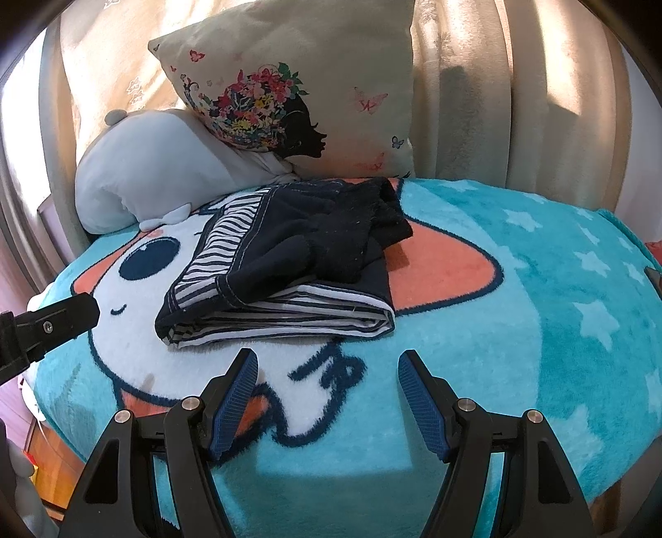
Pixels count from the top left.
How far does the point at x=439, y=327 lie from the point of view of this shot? 14.5 cm
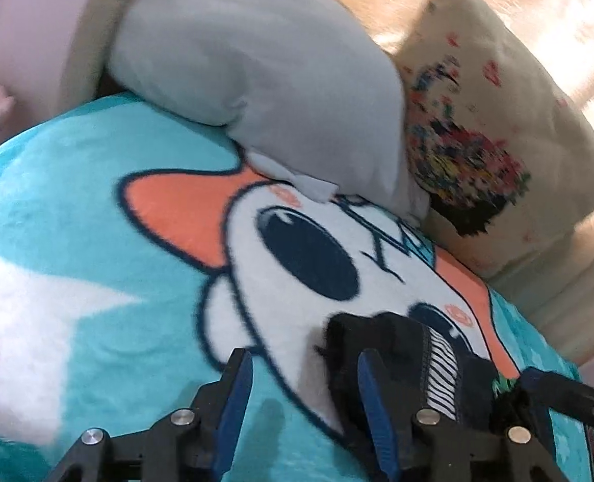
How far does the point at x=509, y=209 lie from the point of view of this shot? 33.3 cm
